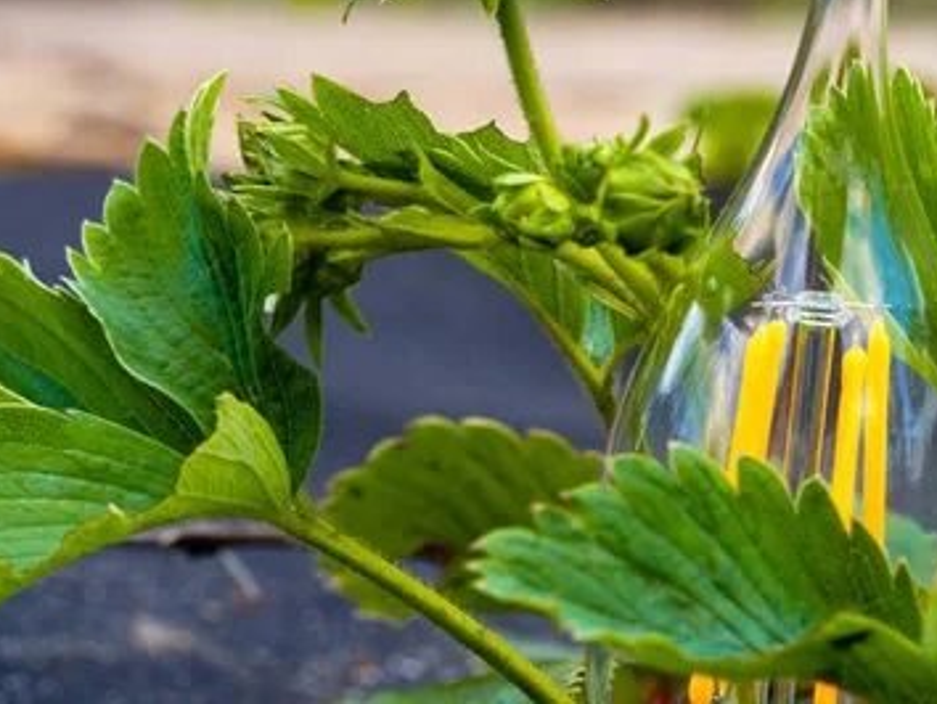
the green flower bud cluster located at column 610, row 197 z distance from camera = 34 cm
viewer distance to the green leaf located at column 700, row 570 = 33 cm
